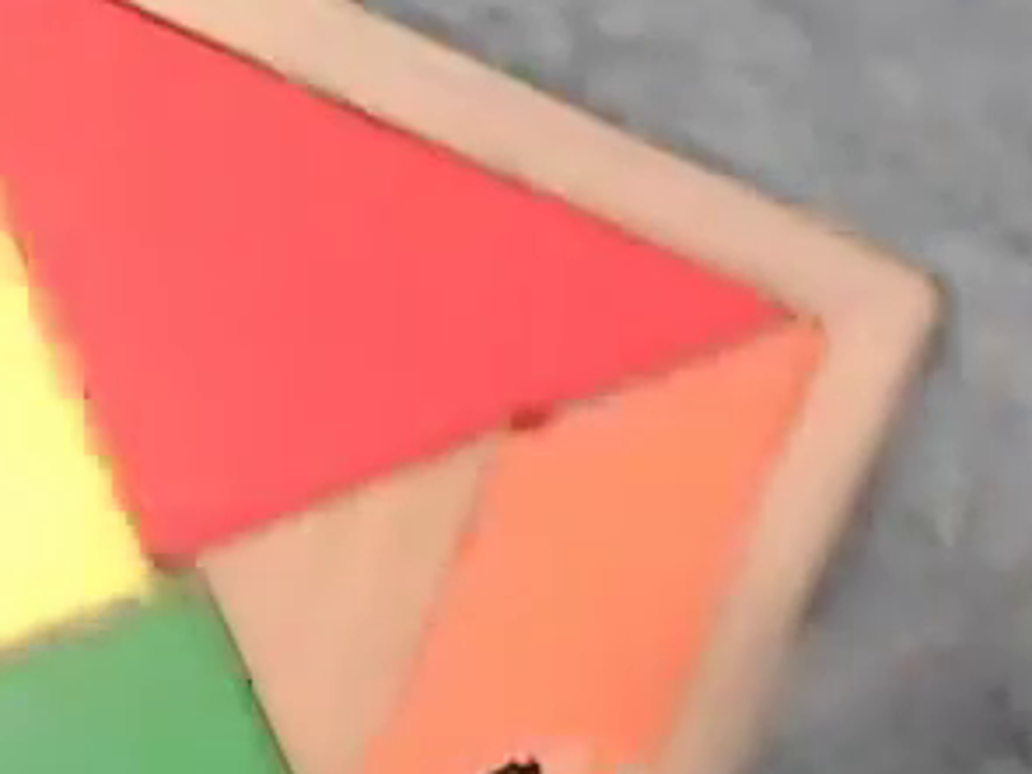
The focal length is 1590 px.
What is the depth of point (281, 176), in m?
0.15
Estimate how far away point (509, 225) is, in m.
0.16
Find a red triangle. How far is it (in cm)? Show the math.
Position in the image: (299, 302)
Endpoints: (143, 529), (336, 105)
Apparent size = sqrt((336 - 143)^2 + (529 - 105)^2) = 466 px
Real size ≈ 4.6 cm
Distance = focal length * real size / apparent size = 1590 * 4.6 / 466 = 15.7 cm
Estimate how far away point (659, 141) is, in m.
0.17
